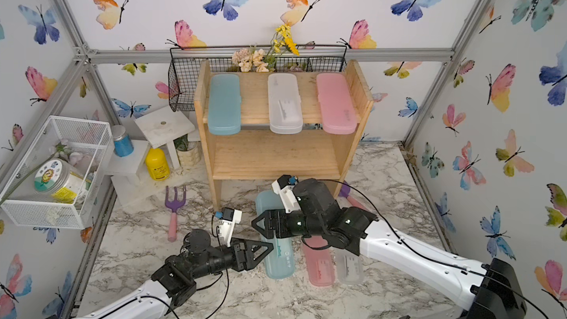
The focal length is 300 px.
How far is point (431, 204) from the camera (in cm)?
110.2
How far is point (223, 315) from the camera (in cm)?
82.0
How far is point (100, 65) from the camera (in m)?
0.992
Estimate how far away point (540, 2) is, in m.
0.688
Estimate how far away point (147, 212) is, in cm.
103.0
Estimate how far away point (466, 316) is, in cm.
43.0
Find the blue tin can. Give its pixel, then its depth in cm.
(123, 145), 95.3 cm
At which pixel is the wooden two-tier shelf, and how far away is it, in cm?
(241, 155), 91.0 cm
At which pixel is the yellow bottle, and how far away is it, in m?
(158, 166), 1.037 m
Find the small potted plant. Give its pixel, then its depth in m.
(188, 153), 1.087 m
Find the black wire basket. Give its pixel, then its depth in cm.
(183, 72), 97.8 cm
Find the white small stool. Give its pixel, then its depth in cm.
(162, 126), 97.0 cm
